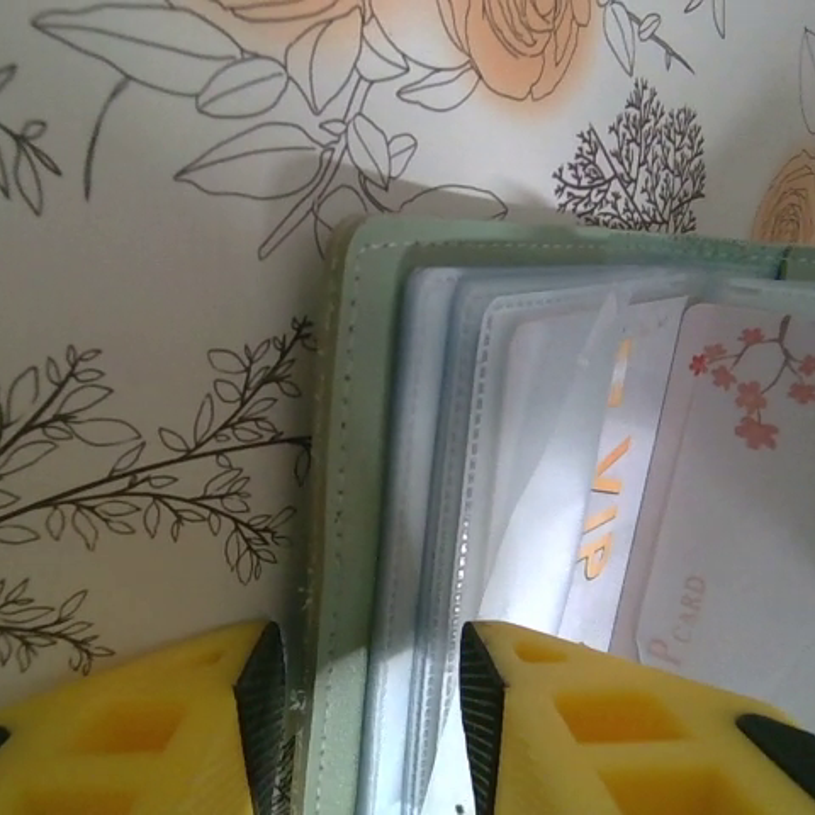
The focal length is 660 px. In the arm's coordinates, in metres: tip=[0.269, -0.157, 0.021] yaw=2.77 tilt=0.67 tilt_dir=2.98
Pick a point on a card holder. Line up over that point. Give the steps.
Card holder: at (348, 425)
Spot straight below the gripper: (356, 638)
Offset right in the picture ≈ -0.001 m
Offset up in the picture ≈ 0.034 m
Picture right, in the arm's axes = (cos(yaw), sin(yaw)) = (cos(2.77), sin(2.77)) = (-0.932, 0.363)
Picture up, in the arm's axes = (-sin(yaw), cos(yaw)) = (-0.363, -0.932)
Move = offset right * picture right + offset up * picture up = -0.001 * (-0.932, 0.363) + 0.034 * (-0.363, -0.932) = (-0.011, -0.032) m
New position = tip + move = (0.269, -0.157) + (-0.011, -0.032) = (0.258, -0.189) m
Distance to move = sqrt((-0.011)^2 + (-0.032)^2) = 0.034 m
Lined up already (within 0.02 m)? 0.034 >= 0.02, so no
